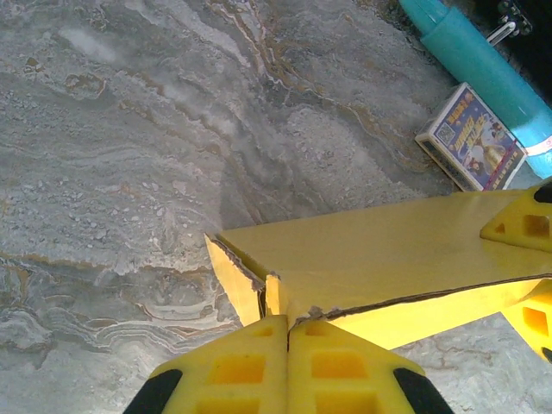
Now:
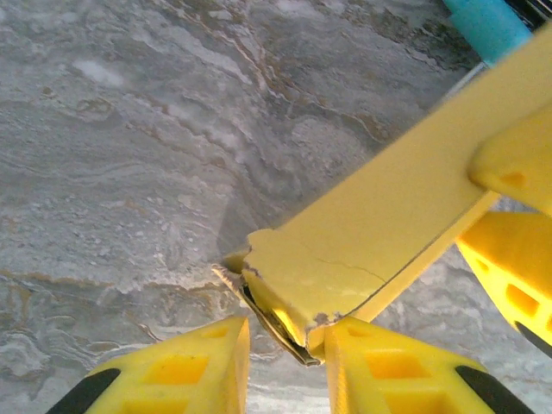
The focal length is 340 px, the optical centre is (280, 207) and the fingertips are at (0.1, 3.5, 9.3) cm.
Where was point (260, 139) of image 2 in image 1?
[255, 127]
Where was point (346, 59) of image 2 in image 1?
[347, 46]
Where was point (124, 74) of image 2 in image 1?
[116, 48]
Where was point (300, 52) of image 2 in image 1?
[302, 34]
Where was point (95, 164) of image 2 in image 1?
[88, 146]
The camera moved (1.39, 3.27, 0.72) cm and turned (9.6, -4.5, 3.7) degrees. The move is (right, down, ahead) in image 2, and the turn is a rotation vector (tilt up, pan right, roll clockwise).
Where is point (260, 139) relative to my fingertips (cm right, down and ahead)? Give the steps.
Match in image 1: (255, 127)
Lens distortion: small
Without the rotation = (255, 127) rotated by (-9.6, 4.5, -3.7) degrees = (279, 186)
Shift in y = 186 − 139 = 47 px
Pixels from centre = 186 − 207 = -21 px
Depth = (focal length × move down − pixels from centre × move ahead) / shift = (340 × 3.27 − (-21) × 0.72) / 47 = (1111.8 − (-15.12)) / 47 = 1126.92 / 47 = 24.0 cm
Right of the camera = (x − centre x) × depth / focal length = (260 − 280) × 24.0 / 340 = -1.4 cm
Down from the camera = (y − centre y) × depth / focal length = (139 − 207) × 24.0 / 340 = -4.8 cm
Offset = (right, down, depth) − fingertips = (-1.4, -4.8, 24.0) − (0.1, 3.5, 9.3) = (-1.5, -8.3, 14.7) cm
Would the fingertips close on that exact spot? no
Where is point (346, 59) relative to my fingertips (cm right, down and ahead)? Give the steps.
Match in image 1: (347, 46)
Lens distortion: small
Without the rotation = (347, 46) rotated by (-9.6, 4.5, -3.7) degrees = (362, 105)
Shift in y = 105 − 59 = 46 px
Pixels from centre = 105 − 207 = -102 px
Depth = (focal length × move down − pixels from centre × move ahead) / shift = (340 × 3.27 − (-102) × 0.72) / 46 = (1111.8 − (-73.44)) / 46 = 1185.24 / 46 = 25.8 cm
Right of the camera = (x − centre x) × depth / focal length = (346 − 280) × 25.8 / 340 = 5.0 cm
Down from the camera = (y − centre y) × depth / focal length = (59 − 207) × 25.8 / 340 = -11.2 cm
Offset = (right, down, depth) − fingertips = (5.0, -11.2, 25.8) − (0.1, 3.5, 9.3) = (4.9, -14.7, 16.5) cm
Would the fingertips close on that exact spot? no
